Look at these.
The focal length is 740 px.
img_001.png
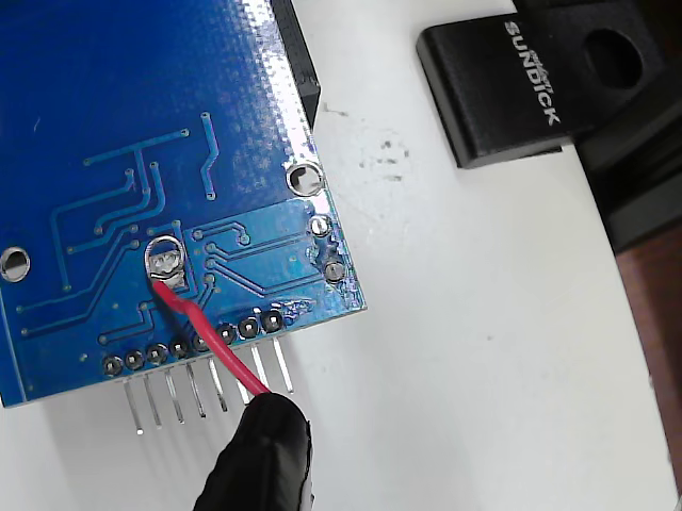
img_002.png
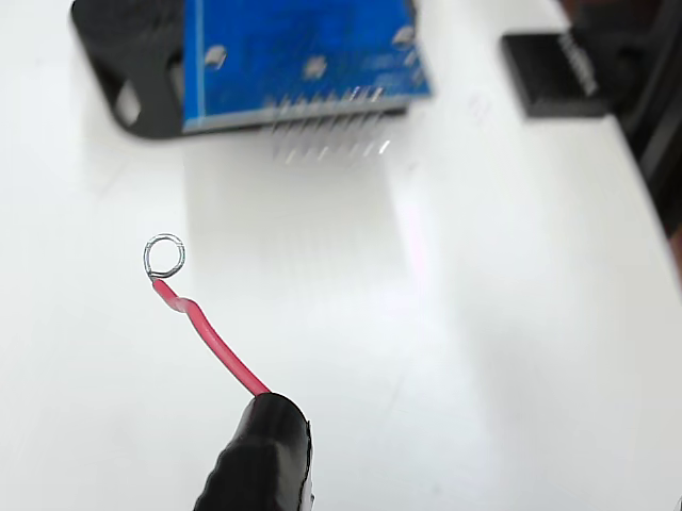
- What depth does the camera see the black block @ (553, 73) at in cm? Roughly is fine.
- 33 cm
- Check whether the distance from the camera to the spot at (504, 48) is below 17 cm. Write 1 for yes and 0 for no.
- 0
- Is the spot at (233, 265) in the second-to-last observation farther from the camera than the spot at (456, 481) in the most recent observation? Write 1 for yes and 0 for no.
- 0
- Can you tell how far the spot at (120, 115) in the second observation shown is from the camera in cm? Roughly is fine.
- 32 cm
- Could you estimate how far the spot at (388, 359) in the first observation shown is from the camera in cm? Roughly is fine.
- 24 cm
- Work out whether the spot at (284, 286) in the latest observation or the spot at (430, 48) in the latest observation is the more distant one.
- the spot at (430, 48) in the latest observation
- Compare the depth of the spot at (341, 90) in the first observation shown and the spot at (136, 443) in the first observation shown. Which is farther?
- the spot at (341, 90) in the first observation shown
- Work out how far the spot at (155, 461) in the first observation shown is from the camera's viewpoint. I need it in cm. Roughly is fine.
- 22 cm
